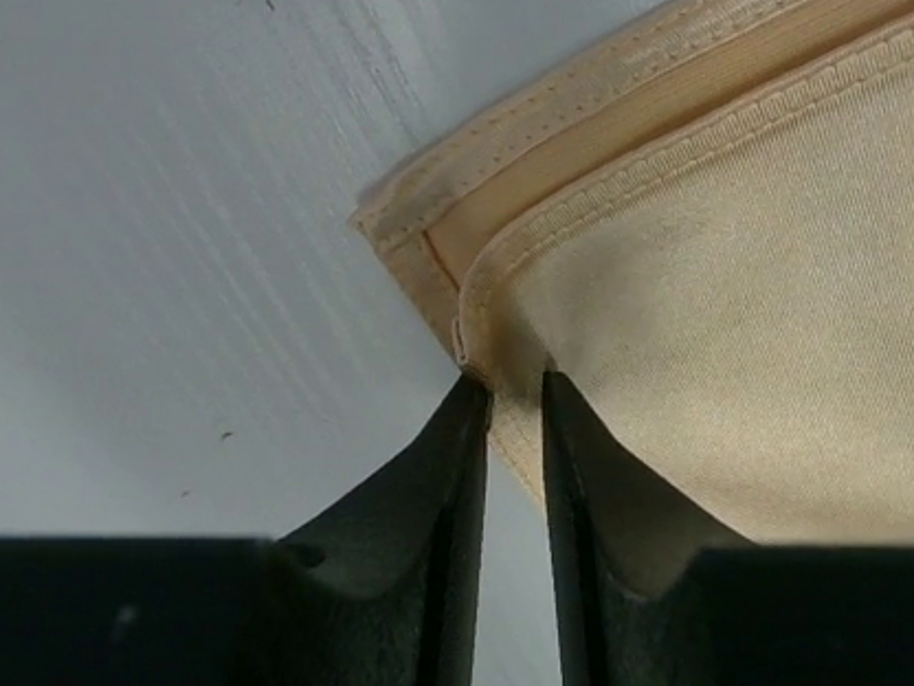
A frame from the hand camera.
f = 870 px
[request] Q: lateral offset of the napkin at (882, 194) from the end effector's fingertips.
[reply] 5.4 cm to the right to line up with the napkin at (882, 194).
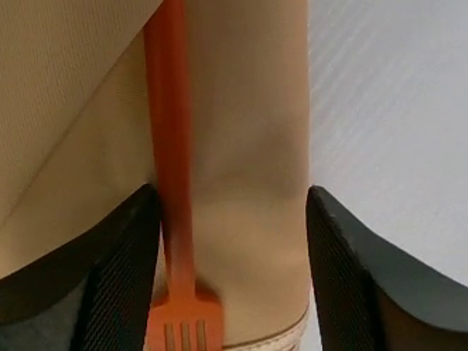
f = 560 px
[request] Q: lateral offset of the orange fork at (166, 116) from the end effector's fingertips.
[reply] 1.5 cm to the left to line up with the orange fork at (166, 116).
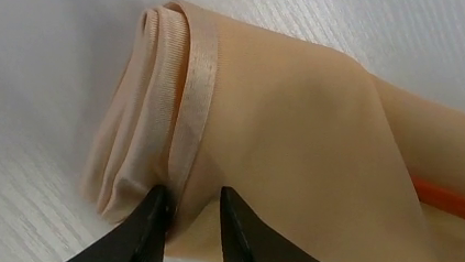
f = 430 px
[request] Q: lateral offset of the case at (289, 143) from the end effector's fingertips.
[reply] 3.5 cm to the right to line up with the case at (289, 143).
